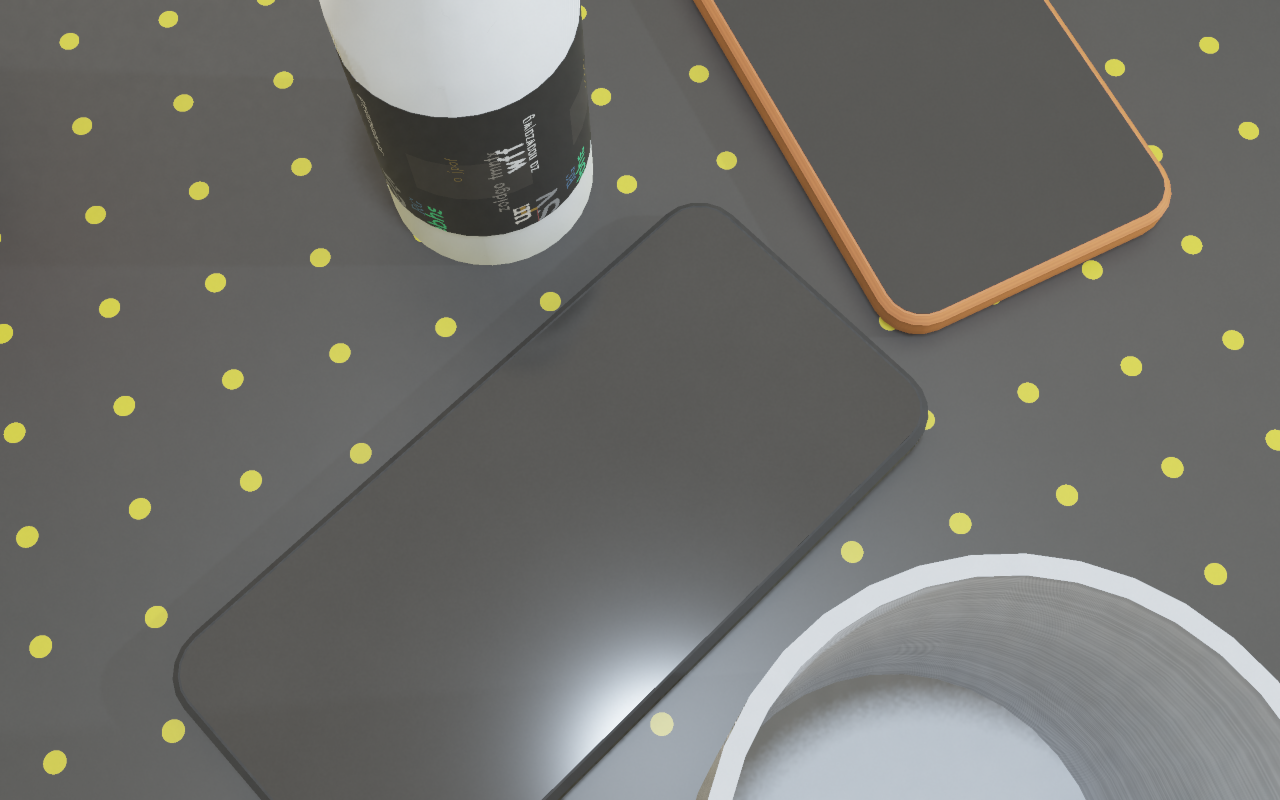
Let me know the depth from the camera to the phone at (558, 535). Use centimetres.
Somewhere near 28.3 centimeters.
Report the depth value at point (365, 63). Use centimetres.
24.3 centimeters or so.
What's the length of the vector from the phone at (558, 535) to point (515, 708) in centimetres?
approx 3.6 centimeters
